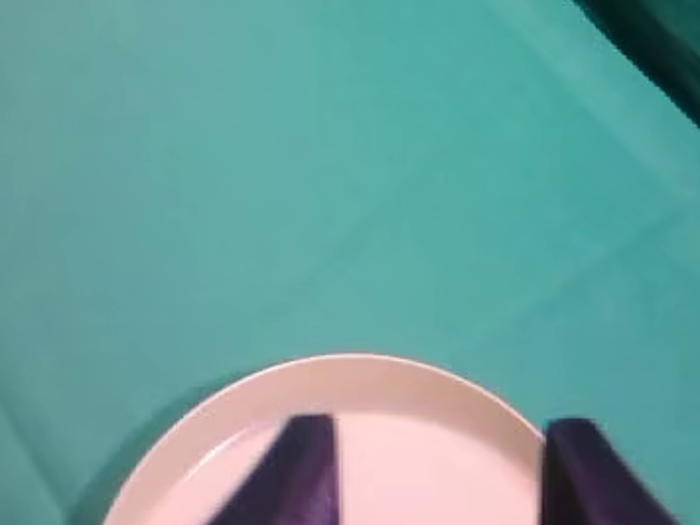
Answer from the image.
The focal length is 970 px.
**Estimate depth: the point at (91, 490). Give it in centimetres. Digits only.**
36.4

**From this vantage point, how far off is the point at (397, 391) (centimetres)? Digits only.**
38.7

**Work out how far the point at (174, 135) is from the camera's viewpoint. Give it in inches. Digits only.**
17.7

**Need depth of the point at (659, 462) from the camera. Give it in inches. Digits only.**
15.6

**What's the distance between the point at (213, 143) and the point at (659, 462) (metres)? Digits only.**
0.238

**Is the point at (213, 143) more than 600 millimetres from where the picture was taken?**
no

